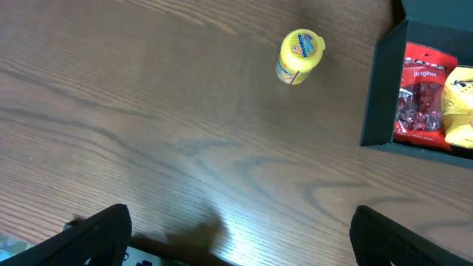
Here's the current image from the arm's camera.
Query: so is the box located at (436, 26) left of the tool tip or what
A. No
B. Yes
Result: A
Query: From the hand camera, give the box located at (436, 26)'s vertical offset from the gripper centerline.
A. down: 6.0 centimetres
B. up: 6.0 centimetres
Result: B
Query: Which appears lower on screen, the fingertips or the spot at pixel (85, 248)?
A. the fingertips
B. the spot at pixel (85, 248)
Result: B
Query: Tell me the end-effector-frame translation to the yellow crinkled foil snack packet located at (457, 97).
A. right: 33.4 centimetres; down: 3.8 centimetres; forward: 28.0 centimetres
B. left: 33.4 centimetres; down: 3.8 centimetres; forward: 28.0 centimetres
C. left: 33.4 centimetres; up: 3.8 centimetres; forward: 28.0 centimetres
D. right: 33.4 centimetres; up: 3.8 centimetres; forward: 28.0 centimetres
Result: A
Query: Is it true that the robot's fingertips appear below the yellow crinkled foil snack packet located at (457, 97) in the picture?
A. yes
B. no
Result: A
